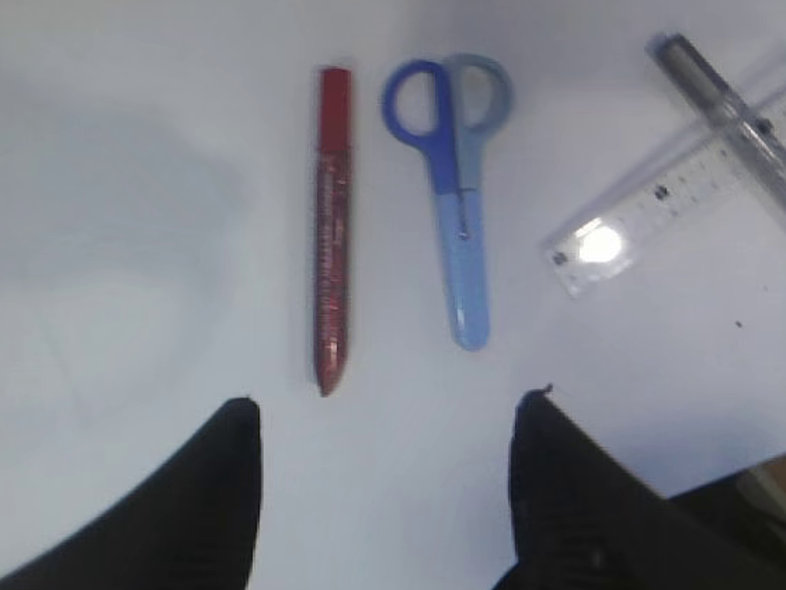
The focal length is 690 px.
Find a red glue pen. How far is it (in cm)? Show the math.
Pixel: (333, 229)
Opposite edges: (329, 394), (336, 68)
Size in pixels = √((336 − 329)² + (394 − 68)²) = 326 px
Physical size ≈ 12.9 cm
Distance = focal length × physical size / size in pixels = 690 × 12.9 / 326 = 27.3 cm
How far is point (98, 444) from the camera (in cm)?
27.7
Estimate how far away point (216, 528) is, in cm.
9.3
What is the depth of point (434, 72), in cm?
28.0
